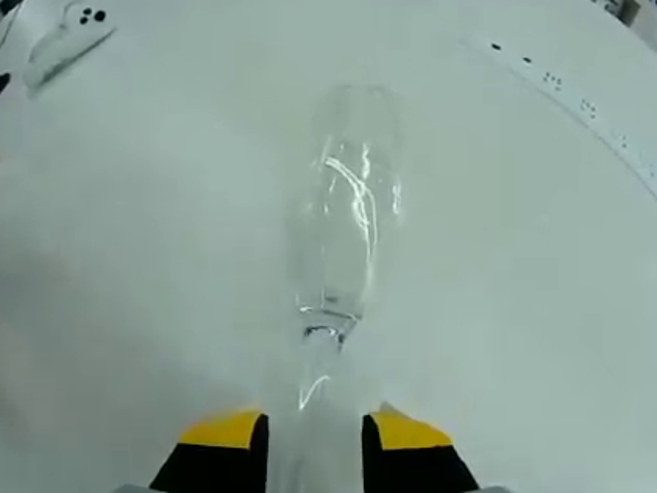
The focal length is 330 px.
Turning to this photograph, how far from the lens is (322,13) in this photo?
0.26 meters

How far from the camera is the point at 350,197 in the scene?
17.9cm

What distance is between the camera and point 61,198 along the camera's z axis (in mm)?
178

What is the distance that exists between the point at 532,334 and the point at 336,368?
10.9 centimetres

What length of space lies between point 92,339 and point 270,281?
0.11m

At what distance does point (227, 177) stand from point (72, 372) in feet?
0.49

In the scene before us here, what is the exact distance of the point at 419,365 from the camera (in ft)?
0.48

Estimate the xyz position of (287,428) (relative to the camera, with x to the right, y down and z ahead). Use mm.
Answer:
(-18, 83, 133)

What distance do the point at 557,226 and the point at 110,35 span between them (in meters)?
0.48

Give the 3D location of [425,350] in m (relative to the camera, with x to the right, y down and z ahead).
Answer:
(0.047, 0.050, 0.148)

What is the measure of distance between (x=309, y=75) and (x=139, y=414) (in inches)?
9.55

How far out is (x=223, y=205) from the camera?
176mm

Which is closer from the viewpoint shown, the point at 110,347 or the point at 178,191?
the point at 110,347

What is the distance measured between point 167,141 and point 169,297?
0.11 metres

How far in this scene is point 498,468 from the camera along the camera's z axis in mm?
124

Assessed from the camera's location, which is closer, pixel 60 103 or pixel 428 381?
pixel 428 381

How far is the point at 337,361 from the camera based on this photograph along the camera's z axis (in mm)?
146

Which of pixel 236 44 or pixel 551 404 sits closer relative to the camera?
pixel 551 404

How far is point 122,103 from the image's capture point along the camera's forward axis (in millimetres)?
213

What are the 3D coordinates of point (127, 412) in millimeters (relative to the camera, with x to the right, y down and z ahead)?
(-103, 85, 130)

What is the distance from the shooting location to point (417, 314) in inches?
6.10
